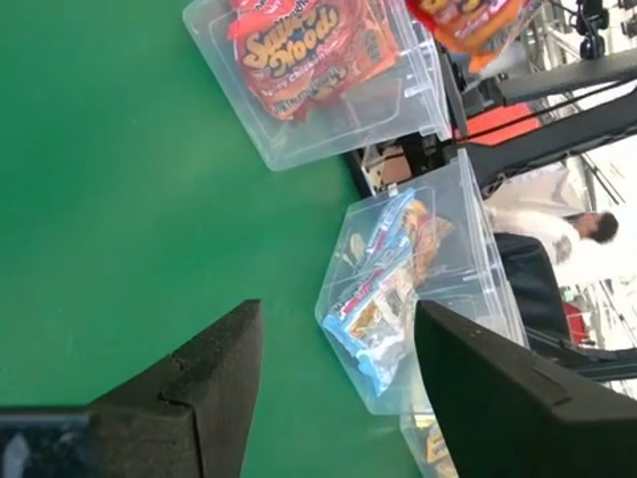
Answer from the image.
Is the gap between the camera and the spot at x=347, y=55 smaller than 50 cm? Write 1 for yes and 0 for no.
1
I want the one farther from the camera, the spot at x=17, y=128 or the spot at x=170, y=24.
The spot at x=170, y=24.
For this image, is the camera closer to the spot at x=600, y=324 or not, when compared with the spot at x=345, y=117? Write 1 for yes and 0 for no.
0
